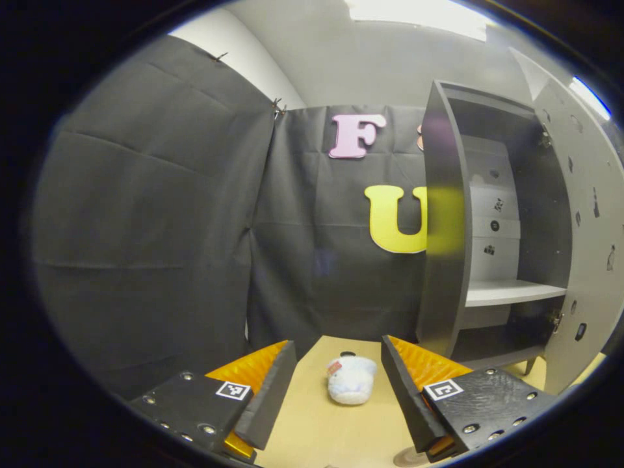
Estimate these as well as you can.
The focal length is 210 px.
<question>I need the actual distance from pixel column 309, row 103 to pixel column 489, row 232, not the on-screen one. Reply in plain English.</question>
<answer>3.078 meters</answer>
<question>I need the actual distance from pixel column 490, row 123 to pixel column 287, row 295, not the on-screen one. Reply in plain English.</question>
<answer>1.181 meters</answer>
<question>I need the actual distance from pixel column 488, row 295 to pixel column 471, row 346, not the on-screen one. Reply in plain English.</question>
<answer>0.218 meters</answer>
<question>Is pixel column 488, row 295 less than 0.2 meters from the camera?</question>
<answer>No</answer>
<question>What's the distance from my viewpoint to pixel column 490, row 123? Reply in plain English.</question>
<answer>Looks like 0.412 meters.</answer>
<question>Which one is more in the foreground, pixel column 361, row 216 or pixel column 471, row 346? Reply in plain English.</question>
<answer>Pixel column 471, row 346 is closest.</answer>
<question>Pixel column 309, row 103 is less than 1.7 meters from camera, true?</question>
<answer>No</answer>
